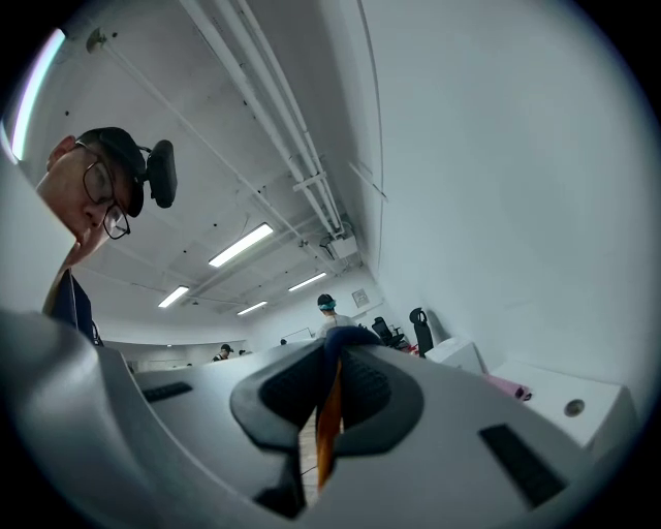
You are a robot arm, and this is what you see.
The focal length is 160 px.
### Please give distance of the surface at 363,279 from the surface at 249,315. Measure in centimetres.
461.7 centimetres

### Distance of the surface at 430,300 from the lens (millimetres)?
1263 millimetres

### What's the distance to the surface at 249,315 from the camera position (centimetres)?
558.9 centimetres

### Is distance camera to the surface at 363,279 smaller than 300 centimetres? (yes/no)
no

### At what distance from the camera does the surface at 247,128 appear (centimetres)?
146.6 centimetres

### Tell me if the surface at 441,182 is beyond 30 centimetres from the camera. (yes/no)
yes

